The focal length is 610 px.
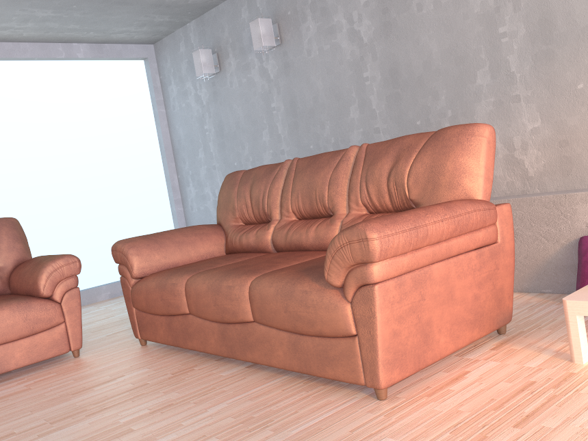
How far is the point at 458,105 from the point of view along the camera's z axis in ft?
12.2

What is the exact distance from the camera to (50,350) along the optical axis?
3.53 m

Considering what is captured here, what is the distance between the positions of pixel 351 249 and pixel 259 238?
147 centimetres

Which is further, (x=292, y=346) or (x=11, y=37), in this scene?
(x=11, y=37)

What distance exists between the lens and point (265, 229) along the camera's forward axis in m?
3.55

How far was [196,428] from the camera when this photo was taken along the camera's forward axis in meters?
2.23

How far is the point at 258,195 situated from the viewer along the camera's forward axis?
145 inches

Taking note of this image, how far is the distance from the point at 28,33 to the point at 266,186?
3.01 metres

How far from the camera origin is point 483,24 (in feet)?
11.5

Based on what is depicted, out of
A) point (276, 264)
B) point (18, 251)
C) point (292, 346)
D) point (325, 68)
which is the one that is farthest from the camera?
point (325, 68)

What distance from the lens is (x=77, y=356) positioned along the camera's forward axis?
12.0 ft

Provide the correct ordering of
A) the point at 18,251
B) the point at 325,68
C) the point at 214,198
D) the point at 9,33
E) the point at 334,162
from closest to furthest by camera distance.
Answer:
the point at 334,162
the point at 18,251
the point at 325,68
the point at 9,33
the point at 214,198

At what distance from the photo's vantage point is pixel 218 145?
572 centimetres

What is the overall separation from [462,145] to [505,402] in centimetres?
112

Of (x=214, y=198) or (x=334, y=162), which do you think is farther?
(x=214, y=198)

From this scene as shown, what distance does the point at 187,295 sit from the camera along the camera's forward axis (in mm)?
3070

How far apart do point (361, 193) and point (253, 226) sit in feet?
3.08

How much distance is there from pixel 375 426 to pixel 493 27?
246 cm

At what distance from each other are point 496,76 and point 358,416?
2.26m

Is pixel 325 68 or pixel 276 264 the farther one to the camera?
pixel 325 68

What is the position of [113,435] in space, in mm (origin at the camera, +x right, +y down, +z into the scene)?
(-683, 815, 2297)

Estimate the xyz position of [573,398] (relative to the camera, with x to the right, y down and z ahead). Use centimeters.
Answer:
(90, 57, 196)

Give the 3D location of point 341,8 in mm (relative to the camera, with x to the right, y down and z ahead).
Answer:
(334, -1502, 4287)
